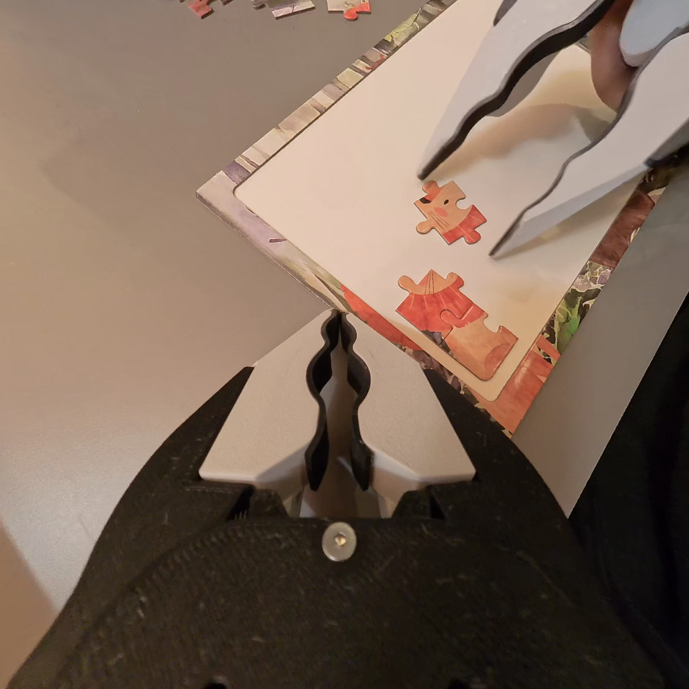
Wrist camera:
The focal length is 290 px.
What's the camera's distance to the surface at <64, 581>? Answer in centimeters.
12.0
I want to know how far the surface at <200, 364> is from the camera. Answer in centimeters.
14.5
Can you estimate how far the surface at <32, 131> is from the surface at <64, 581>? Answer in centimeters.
23.3
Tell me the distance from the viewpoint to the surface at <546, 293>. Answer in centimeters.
17.1
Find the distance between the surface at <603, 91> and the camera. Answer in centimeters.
15.8
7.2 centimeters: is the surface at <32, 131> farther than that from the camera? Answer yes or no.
Yes.
